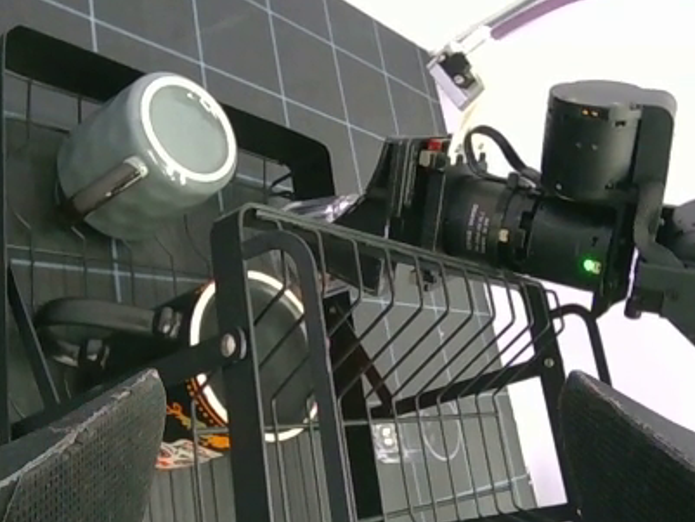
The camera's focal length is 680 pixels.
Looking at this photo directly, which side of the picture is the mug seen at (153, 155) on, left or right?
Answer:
left
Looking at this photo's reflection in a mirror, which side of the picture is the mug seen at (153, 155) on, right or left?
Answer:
right
